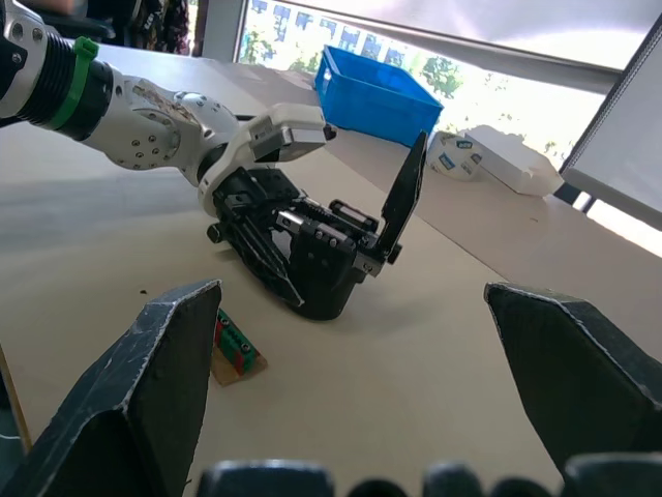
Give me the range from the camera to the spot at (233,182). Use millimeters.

It's 275mm away.

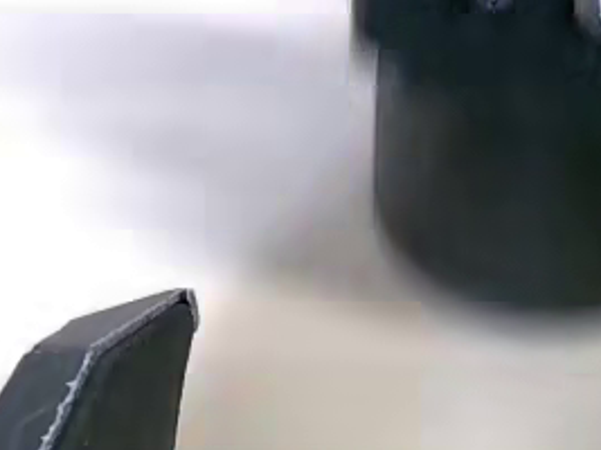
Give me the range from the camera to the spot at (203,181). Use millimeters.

It's 130mm away.

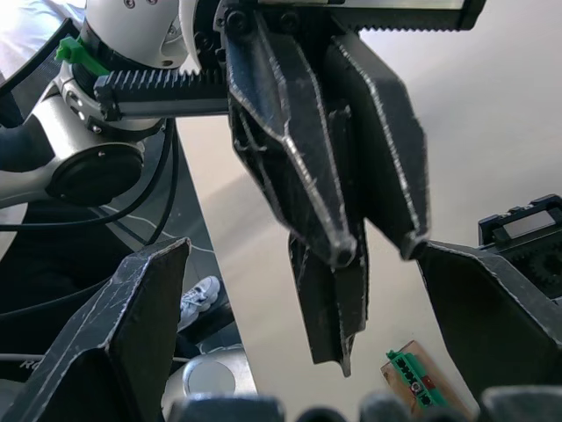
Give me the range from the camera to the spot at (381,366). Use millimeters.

It's 202mm away.

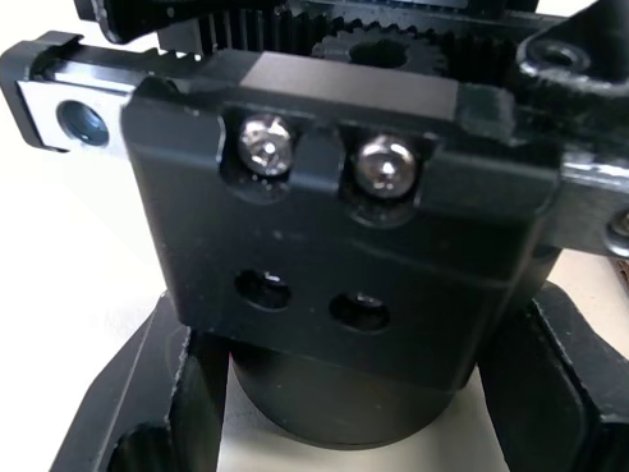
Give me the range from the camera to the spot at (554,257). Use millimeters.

It's 62mm away.

